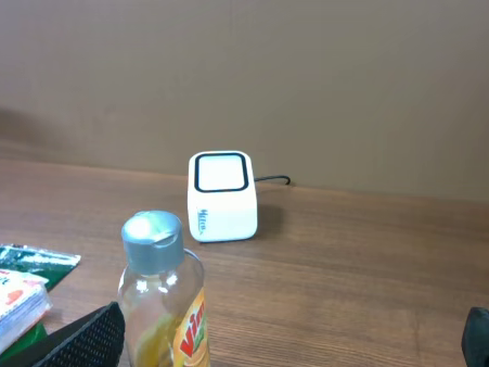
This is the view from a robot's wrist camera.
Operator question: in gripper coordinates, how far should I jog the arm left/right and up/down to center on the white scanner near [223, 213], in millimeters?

92 millimetres left, 140 millimetres down

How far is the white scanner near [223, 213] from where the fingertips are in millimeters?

About 372 millimetres

